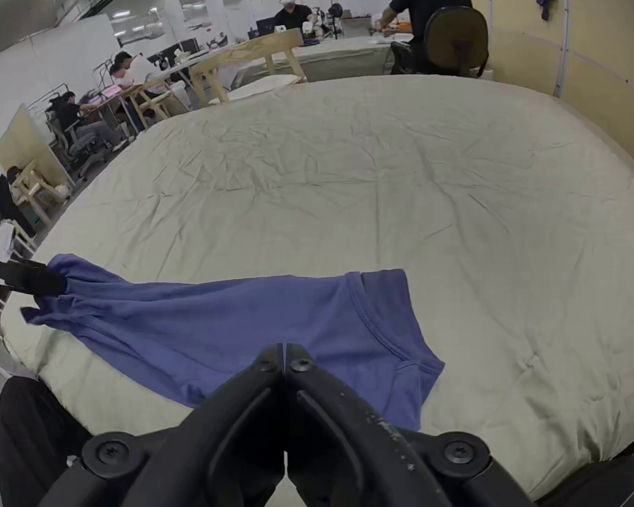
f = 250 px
### Which is further into the scene, pixel (294, 304) or pixel (276, 150)? Reply in plain English.
Pixel (276, 150) lies farther out.

### Please determine how far apart pixel (192, 34) and pixel (416, 291) are. Reply in plain English.
My estimate is 355.5 inches.

### How far away does pixel (173, 370) sit from the point where this was shot? Reply in plain English.
It's 8.7 inches away.

### For this image, determine the depth of pixel (192, 34). Reply in plain English.
The depth is 196.3 inches.

### If you measured from the camera, would pixel (357, 32) or pixel (416, 291) be closer? Reply in plain English.
Pixel (416, 291).

